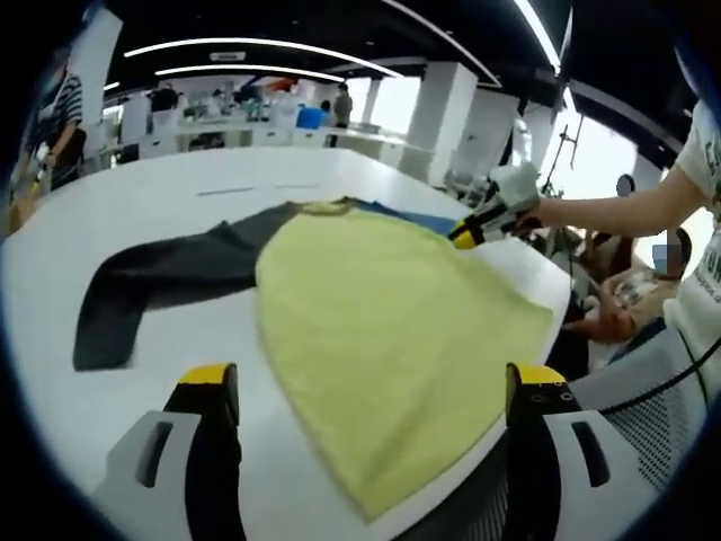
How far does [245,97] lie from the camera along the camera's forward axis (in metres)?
3.853

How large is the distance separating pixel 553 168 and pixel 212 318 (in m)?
2.007

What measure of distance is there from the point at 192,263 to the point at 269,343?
0.141 meters

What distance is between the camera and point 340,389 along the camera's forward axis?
0.160m

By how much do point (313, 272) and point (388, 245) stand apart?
0.135m

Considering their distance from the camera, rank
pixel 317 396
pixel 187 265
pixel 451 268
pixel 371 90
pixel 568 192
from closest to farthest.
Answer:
pixel 317 396 → pixel 187 265 → pixel 451 268 → pixel 568 192 → pixel 371 90

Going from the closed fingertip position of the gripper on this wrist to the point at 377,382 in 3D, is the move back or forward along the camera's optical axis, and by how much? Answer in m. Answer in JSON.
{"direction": "forward", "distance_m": 0.048}

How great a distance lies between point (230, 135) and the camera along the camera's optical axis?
3.083 m

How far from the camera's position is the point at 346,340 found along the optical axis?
20.0 cm

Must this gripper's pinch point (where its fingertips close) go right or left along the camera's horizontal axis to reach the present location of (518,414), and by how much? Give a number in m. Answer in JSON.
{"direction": "right", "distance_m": 0.060}

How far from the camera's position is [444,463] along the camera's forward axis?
0.120m

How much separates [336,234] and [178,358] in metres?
0.267

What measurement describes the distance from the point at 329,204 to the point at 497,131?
14.813 feet

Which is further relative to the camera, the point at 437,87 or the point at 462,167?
the point at 462,167

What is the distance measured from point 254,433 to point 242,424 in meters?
0.010

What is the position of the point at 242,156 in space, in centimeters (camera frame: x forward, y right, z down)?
(70.4, -45.8, -39.9)

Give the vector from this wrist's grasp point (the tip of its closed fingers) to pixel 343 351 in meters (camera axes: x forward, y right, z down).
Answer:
(0.066, -0.020, 0.019)

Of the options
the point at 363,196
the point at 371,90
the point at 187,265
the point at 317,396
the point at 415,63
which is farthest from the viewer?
the point at 371,90

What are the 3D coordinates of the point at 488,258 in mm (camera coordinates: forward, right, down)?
(419, 226, -17)

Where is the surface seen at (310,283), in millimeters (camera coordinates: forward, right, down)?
(249, -64, 17)

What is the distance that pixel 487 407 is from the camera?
16.4 centimetres

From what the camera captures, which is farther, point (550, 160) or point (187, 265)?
point (550, 160)

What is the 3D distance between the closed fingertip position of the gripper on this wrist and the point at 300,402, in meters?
0.068

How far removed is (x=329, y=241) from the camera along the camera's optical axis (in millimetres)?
328

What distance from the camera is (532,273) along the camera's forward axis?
0.419m

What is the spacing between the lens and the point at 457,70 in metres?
2.715
